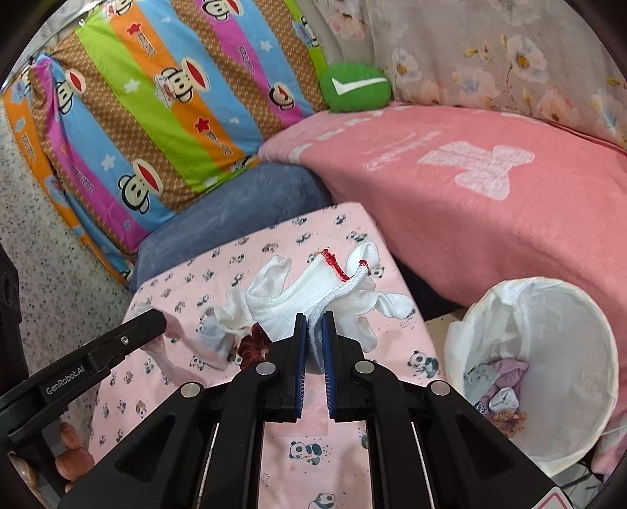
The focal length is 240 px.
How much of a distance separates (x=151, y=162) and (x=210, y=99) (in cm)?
34.8

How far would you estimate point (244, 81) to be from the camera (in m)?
0.786

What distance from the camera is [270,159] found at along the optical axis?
96.7 centimetres

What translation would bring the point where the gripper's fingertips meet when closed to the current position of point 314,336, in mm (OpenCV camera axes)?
(-1, 1, -9)

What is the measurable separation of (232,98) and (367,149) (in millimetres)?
659

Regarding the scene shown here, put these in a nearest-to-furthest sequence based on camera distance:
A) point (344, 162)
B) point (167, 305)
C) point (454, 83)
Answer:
point (167, 305)
point (344, 162)
point (454, 83)

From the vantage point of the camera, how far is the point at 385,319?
0.282 m

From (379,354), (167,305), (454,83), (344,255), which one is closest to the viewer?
(379,354)

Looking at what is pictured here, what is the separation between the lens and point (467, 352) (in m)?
0.196

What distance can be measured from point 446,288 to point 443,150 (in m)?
0.314

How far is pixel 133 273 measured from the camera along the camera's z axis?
868 mm

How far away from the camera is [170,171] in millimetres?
813

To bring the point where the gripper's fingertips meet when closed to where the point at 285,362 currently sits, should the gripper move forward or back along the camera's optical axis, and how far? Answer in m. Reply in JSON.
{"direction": "back", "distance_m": 0.045}

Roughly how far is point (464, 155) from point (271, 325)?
0.523 metres

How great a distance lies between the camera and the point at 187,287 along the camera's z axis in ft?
1.579

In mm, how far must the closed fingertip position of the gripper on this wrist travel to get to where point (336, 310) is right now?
16

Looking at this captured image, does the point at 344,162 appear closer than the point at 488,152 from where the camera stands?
No

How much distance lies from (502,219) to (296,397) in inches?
14.57

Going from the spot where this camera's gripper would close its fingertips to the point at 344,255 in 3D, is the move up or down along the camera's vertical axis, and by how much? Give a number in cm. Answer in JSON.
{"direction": "up", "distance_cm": 4.9}

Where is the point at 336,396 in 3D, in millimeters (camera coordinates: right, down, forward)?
(7, 43, 70)

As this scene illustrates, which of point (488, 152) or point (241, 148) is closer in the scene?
point (488, 152)

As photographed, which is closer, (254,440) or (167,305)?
(254,440)

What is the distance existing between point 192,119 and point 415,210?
2.911 feet

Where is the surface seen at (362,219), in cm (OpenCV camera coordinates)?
(9.0, -8.2, 44.7)

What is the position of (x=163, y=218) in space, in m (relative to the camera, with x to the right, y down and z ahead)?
(-0.648, -0.194, 0.882)

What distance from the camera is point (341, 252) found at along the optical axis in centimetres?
39.6

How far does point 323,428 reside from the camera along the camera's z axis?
209 millimetres
